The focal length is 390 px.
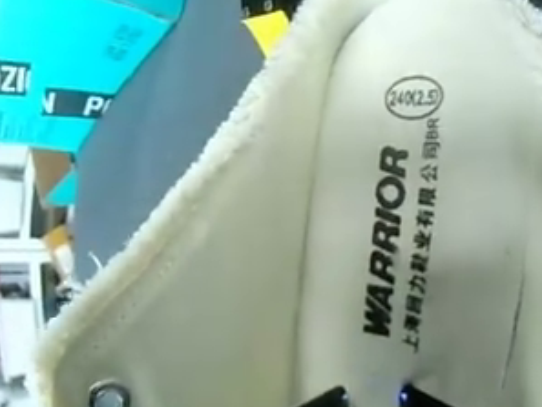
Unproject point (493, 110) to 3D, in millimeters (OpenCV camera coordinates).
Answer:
(50, -23, 77)

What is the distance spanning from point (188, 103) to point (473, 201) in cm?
18.5

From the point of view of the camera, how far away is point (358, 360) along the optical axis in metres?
0.101

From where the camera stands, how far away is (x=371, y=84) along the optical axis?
10.0 centimetres

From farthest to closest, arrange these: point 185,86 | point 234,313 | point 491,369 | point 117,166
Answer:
point 117,166 > point 185,86 > point 234,313 > point 491,369

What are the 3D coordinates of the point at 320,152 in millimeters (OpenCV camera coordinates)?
(14, -15, 112)

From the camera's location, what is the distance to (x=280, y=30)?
0.375ft

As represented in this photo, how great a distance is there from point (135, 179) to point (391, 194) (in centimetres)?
21.7

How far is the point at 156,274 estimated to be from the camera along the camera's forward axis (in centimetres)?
8.0

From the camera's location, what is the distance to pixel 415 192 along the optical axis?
9.1 centimetres

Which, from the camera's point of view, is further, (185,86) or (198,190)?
(185,86)

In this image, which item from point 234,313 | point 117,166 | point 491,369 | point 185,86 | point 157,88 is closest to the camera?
point 491,369

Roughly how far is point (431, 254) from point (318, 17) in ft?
0.224

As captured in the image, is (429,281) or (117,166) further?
(117,166)

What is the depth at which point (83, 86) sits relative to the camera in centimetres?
33.8

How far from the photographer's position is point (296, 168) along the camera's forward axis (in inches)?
4.26

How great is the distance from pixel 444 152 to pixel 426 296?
0.036 m

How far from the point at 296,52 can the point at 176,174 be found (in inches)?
5.74

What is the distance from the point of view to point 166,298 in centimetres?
8.3

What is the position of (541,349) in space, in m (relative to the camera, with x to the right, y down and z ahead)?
(0.058, 0.031, 0.065)

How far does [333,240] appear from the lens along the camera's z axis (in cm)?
10.8

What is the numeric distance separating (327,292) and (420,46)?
7.3 centimetres

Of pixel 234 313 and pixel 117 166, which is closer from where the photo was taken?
pixel 234 313
